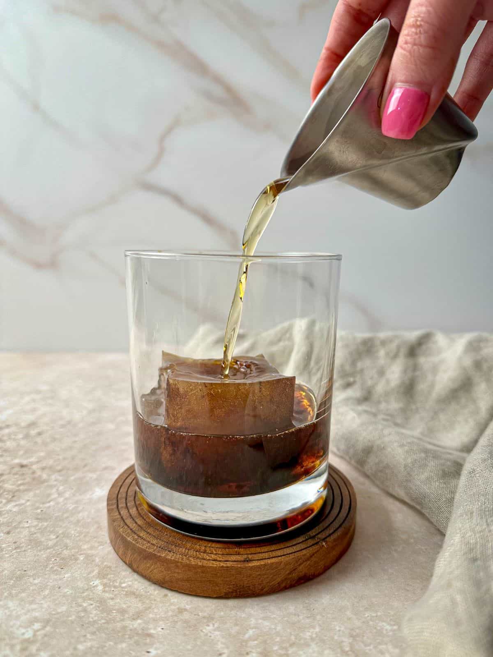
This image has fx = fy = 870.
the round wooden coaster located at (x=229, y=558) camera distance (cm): 32.0
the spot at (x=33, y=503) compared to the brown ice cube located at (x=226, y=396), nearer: brown ice cube located at (x=226, y=396)
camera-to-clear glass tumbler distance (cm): 32.0
